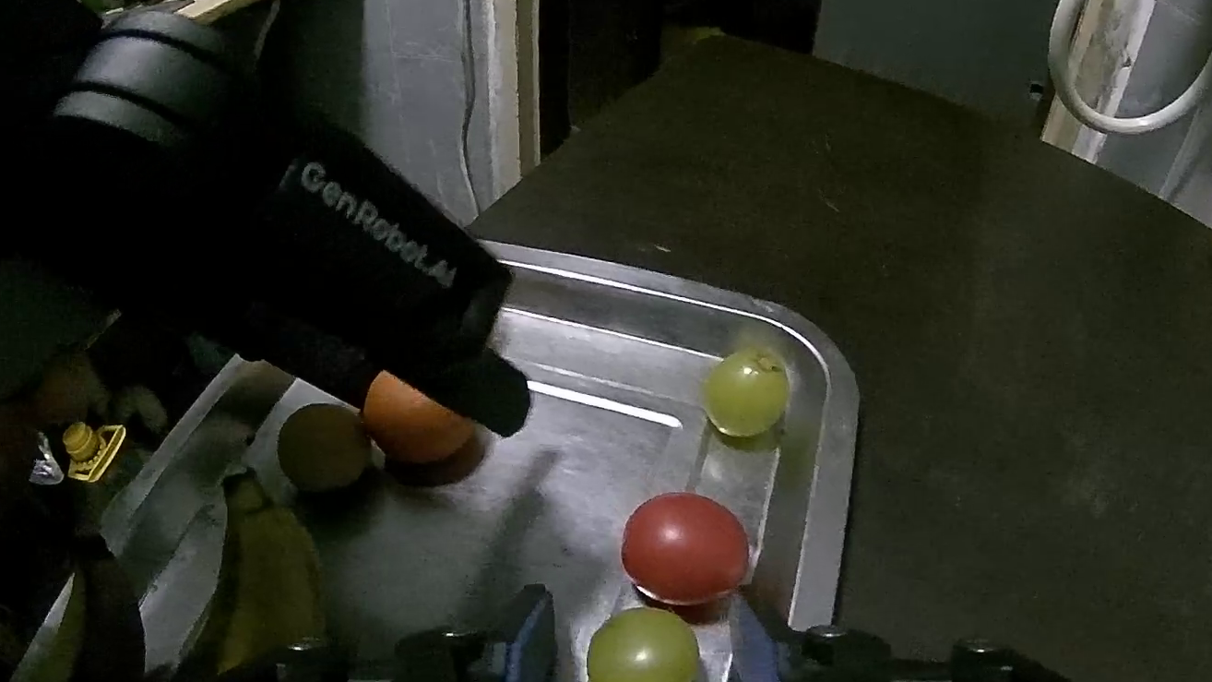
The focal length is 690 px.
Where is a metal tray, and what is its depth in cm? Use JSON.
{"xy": [615, 349], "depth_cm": 24.3}
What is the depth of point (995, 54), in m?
0.88
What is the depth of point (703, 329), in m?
0.24
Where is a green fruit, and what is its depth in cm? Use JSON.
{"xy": [743, 387], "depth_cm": 20.6}
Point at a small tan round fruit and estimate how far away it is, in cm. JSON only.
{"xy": [323, 448], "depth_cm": 18.4}
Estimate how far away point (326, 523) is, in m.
0.19
